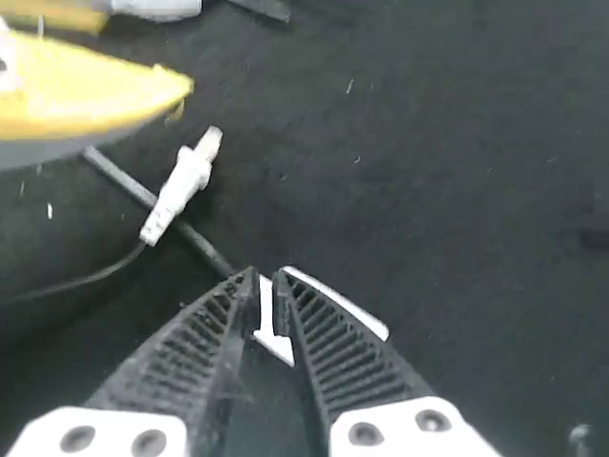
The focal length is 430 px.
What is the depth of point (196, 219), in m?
0.187
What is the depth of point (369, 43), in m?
0.229
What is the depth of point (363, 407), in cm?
7.8
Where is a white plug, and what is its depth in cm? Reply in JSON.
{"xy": [191, 173], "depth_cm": 18.0}
